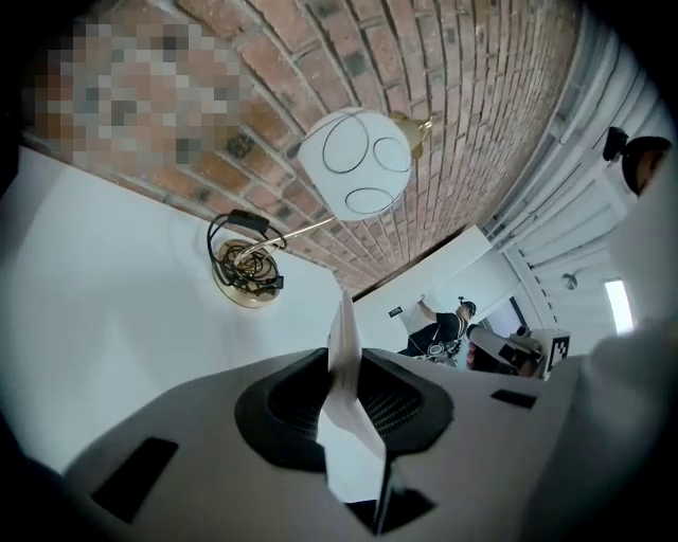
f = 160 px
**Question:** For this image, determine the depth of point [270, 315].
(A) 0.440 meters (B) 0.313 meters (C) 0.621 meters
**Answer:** (B)

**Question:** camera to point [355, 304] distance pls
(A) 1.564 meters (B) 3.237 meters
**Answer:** (A)

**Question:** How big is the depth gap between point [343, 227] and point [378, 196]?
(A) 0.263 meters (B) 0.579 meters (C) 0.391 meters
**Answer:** (C)

